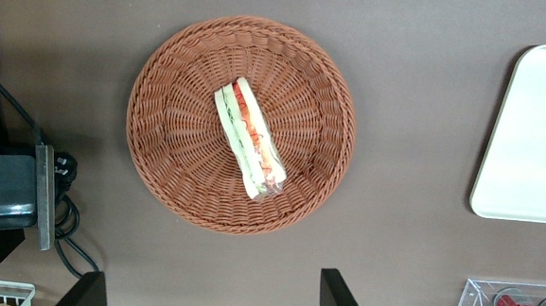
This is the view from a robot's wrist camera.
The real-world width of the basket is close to 29.1 cm.
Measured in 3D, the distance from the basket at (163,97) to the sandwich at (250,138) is 14.5 cm.
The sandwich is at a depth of 43.5 cm.
